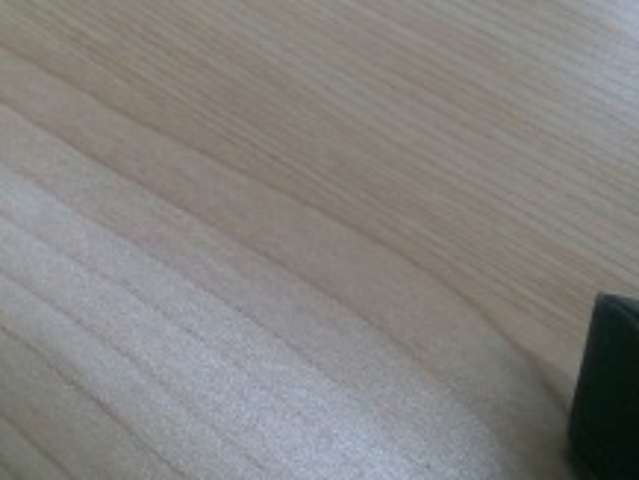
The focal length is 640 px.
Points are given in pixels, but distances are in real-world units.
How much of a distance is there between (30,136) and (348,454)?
3.15 inches

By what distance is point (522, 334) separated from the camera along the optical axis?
11.1cm

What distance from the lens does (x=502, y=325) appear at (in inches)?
4.36

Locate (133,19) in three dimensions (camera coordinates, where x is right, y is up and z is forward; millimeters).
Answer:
(-39, 47, 133)

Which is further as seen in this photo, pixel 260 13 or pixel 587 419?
pixel 260 13

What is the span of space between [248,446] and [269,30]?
0.281 feet

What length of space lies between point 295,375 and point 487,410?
0.097 feet

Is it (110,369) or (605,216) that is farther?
(605,216)

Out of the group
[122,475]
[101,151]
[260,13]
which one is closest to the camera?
[122,475]

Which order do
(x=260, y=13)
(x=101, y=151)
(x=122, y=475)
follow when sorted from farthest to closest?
(x=260, y=13), (x=101, y=151), (x=122, y=475)

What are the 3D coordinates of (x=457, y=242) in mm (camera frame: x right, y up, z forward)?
(23, -1, 118)

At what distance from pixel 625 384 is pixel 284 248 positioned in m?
0.053

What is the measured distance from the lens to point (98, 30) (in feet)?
0.426

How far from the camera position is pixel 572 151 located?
0.132 m

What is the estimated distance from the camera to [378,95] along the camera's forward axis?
132 mm

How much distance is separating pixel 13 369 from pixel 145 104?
0.057m

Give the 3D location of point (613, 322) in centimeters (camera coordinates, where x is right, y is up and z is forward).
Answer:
(3.4, -1.0, 8.4)

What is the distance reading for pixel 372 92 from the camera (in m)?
0.132

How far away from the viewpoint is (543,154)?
13.0cm

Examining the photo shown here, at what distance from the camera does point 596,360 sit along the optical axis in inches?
3.39

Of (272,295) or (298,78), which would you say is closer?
(272,295)

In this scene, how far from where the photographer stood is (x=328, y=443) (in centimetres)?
9.6

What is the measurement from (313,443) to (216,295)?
0.092 feet
